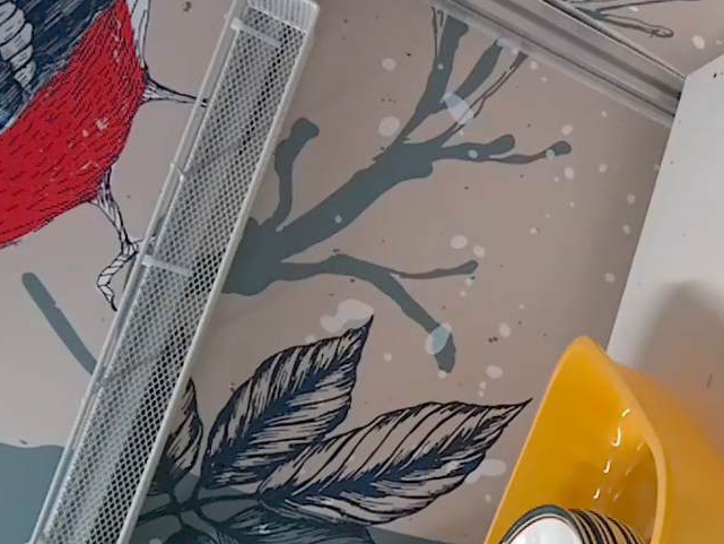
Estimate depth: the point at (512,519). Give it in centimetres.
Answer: 58.5
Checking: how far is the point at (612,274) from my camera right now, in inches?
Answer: 28.9
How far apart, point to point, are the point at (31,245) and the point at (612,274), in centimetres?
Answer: 48.0
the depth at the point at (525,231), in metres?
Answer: 0.732
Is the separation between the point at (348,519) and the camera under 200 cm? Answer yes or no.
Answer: Yes.
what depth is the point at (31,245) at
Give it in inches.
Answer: 28.2
